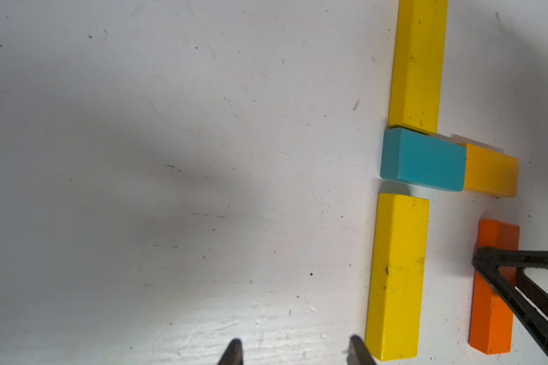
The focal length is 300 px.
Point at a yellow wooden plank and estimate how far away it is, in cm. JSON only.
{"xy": [492, 172], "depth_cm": 21.3}
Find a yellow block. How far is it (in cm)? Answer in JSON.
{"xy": [392, 333], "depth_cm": 17.1}
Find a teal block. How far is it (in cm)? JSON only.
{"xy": [427, 161], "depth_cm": 18.5}
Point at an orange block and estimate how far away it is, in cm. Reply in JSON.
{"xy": [492, 317], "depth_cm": 20.8}
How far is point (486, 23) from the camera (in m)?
0.235
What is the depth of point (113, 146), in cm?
12.7
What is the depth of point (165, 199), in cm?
13.6
